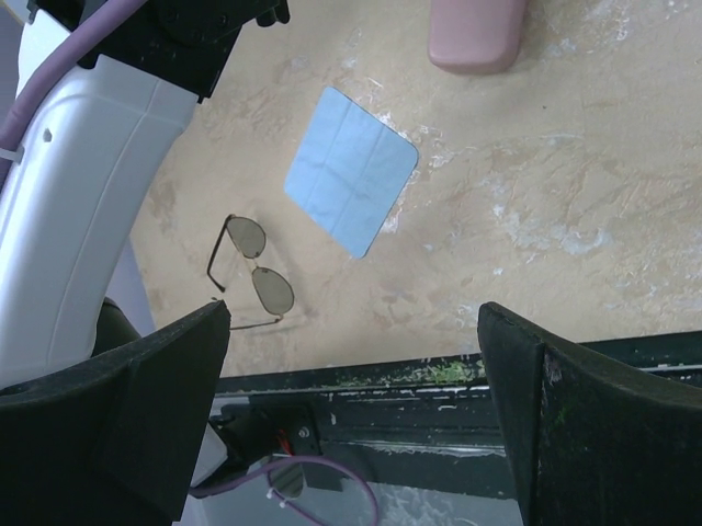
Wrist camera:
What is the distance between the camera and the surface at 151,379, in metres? 0.096 meters.
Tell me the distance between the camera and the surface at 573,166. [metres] 0.331 meters.
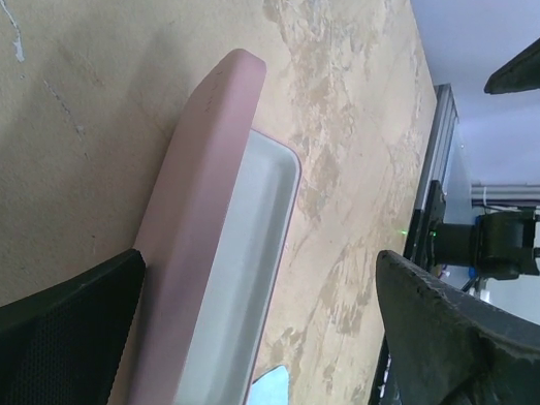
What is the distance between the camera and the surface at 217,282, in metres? 0.247 meters.
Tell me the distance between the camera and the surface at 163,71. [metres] 0.213 meters.
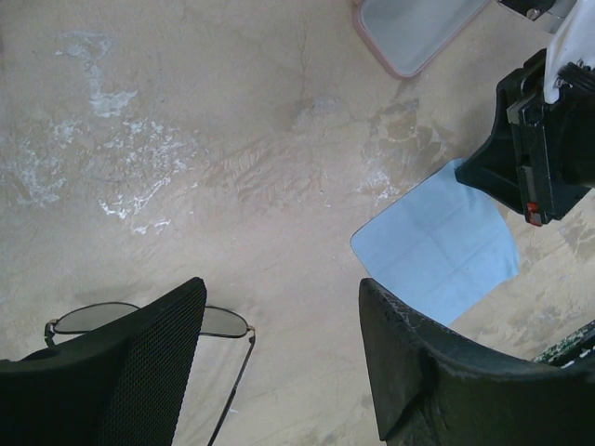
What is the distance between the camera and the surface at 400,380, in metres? 0.093 meters.
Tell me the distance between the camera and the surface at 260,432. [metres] 0.344 meters.
